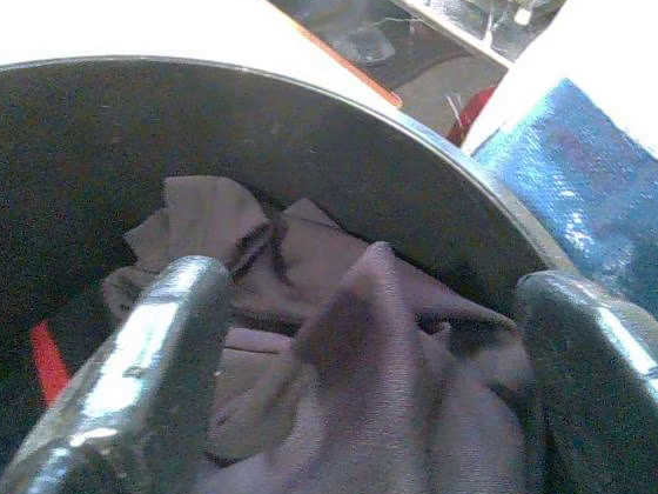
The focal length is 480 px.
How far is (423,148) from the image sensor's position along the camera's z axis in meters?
0.198

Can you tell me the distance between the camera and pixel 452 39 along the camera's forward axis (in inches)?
16.13

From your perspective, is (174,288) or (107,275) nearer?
(174,288)

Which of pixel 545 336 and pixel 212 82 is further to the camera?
pixel 212 82

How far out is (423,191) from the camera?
0.212m

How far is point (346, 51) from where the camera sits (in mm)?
521

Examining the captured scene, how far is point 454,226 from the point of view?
0.211 m

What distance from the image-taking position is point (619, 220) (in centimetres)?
28.4

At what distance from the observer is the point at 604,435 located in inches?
2.60

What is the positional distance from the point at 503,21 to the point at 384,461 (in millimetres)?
437

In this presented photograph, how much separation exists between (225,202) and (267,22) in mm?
420

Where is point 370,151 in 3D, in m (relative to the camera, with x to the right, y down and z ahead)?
(0.019, -0.043, 0.214)

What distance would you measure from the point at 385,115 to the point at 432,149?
2.4 cm

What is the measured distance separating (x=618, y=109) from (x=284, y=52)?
1.381 feet

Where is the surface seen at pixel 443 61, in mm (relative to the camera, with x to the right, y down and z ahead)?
(110, -177, 452)

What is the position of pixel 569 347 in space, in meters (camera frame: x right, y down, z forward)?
(0.039, 0.016, 0.077)

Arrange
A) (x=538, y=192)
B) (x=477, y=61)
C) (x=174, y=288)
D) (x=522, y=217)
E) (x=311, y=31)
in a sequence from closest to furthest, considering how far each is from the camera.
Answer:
1. (x=174, y=288)
2. (x=522, y=217)
3. (x=538, y=192)
4. (x=477, y=61)
5. (x=311, y=31)

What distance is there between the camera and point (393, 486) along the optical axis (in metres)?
0.098

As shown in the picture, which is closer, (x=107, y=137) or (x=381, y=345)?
(x=381, y=345)

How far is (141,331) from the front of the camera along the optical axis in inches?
2.45

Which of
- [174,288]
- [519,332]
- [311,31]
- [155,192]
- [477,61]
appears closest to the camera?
[174,288]

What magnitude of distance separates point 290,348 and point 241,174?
0.453 feet

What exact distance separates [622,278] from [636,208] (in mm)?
49
